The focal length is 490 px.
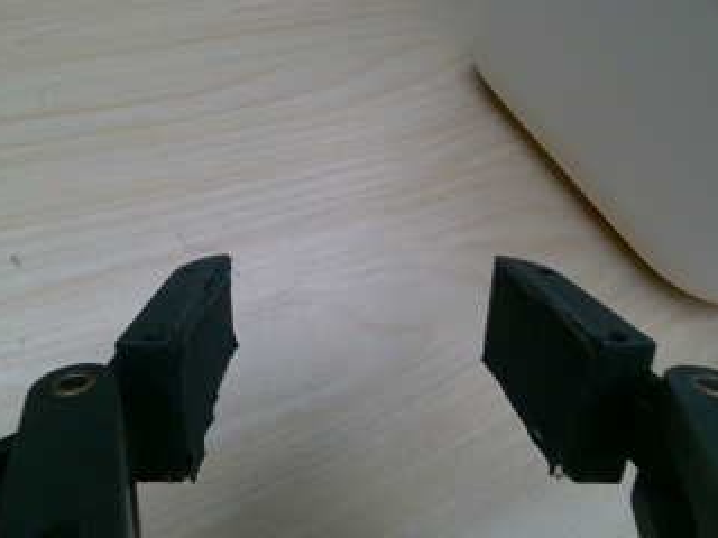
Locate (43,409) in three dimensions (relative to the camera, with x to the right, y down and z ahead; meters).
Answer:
(-0.037, 0.016, 0.054)

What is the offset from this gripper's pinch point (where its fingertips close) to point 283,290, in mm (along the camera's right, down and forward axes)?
(-25, -1, 43)

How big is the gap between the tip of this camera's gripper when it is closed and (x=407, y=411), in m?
0.047

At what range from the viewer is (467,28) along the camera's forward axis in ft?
0.867

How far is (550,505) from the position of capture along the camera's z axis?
13.6cm

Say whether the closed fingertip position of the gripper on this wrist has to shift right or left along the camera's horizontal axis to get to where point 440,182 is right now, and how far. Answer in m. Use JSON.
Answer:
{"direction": "right", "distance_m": 0.032}

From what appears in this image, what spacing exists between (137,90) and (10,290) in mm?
100

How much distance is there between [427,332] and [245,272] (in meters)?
0.062

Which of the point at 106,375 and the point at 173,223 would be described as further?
the point at 173,223

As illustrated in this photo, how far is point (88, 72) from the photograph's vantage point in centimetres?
19.7

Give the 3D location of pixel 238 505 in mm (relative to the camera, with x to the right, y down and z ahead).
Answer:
(-31, 60, 121)

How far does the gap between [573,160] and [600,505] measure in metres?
0.121

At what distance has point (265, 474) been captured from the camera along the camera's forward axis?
12.6 centimetres

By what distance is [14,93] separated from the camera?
184 millimetres

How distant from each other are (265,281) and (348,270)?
1.12 inches

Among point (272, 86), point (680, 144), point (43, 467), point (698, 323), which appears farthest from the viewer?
point (272, 86)

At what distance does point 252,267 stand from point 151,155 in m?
0.063

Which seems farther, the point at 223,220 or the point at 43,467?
the point at 223,220

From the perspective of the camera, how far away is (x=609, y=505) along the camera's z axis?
5.48 inches

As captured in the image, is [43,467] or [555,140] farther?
[555,140]

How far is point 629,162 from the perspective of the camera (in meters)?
0.173

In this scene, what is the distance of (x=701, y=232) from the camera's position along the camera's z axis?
161 millimetres

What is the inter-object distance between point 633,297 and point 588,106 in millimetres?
70

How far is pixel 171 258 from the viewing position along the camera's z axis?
156 millimetres

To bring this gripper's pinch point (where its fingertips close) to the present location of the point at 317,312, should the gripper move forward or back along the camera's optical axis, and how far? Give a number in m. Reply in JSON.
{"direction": "forward", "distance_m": 0.041}

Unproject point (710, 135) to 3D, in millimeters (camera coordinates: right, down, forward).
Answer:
(101, -38, 148)

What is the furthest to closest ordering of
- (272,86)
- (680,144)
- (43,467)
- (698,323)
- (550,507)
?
(272,86), (698,323), (680,144), (550,507), (43,467)
